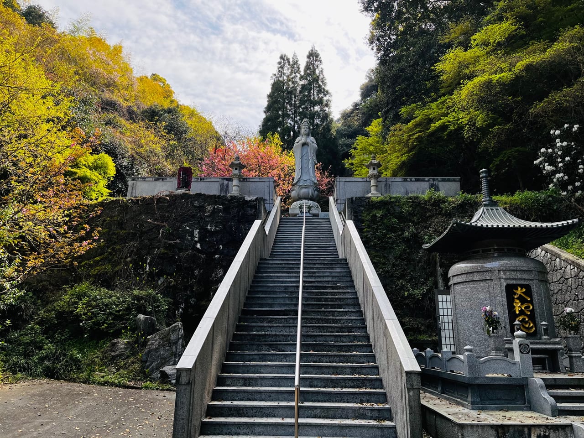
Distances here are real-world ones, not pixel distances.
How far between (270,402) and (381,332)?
1.85 meters

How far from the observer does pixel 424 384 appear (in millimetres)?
6746

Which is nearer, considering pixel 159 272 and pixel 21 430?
pixel 21 430

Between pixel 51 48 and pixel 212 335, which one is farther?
pixel 51 48

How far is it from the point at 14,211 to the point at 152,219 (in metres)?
5.09

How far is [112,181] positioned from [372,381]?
1866cm

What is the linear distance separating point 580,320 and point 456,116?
394 inches

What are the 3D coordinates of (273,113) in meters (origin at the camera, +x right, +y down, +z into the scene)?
(-1.62, -9.48, 33.06)

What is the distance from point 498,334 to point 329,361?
365 cm

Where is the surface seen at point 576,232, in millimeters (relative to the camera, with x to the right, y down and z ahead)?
(9051, 442, 11703)

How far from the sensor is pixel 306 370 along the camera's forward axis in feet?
18.7

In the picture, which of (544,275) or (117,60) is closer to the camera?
(544,275)

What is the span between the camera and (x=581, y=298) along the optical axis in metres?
9.35

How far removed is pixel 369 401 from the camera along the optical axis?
199 inches

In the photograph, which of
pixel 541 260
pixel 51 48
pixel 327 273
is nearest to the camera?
pixel 327 273

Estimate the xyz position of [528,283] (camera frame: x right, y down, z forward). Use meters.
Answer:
(4.74, 1.29, 7.40)

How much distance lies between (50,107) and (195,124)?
23126 mm

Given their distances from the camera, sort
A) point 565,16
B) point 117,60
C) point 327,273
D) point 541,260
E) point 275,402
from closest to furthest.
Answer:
point 275,402
point 327,273
point 541,260
point 565,16
point 117,60

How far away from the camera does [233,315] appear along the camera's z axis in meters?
6.46

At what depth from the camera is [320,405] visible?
4.90 m

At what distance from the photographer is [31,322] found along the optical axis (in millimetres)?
10086

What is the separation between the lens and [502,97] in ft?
47.0

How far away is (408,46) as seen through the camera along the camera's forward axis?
20.8 meters
